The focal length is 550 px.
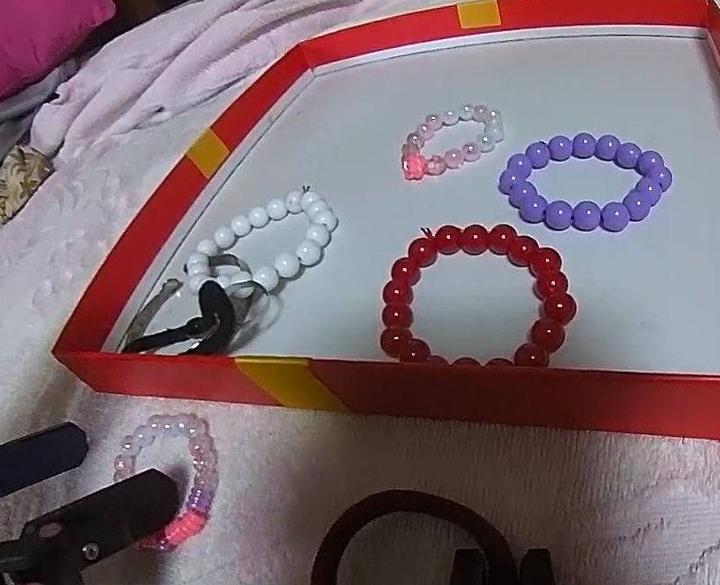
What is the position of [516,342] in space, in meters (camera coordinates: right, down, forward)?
(0.045, 0.014, 0.152)

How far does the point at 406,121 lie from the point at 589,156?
10.2 centimetres

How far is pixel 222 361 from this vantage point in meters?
0.156

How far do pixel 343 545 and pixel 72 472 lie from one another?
146 millimetres

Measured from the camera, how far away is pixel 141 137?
0.536m

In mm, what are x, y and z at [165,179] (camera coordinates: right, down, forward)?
(-104, -63, 272)

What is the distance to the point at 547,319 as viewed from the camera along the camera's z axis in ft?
0.478

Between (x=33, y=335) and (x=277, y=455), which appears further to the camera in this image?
(x=33, y=335)

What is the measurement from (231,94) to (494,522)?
478mm

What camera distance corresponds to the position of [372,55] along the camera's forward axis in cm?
34.9

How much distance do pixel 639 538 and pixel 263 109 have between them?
31.6 cm

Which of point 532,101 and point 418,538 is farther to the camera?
point 532,101

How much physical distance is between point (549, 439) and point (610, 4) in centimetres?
26.9

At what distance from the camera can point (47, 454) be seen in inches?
7.43

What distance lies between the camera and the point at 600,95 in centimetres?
23.0

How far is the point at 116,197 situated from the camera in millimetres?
383

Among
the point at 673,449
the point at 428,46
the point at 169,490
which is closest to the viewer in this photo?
the point at 673,449

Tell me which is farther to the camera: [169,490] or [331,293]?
[331,293]

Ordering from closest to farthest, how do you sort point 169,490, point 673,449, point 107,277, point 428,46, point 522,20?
point 673,449, point 169,490, point 107,277, point 522,20, point 428,46

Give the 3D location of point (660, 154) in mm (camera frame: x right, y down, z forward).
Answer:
(113, -61, 188)

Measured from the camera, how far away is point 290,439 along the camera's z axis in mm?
164

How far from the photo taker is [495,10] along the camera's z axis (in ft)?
0.988

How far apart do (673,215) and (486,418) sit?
0.326 feet
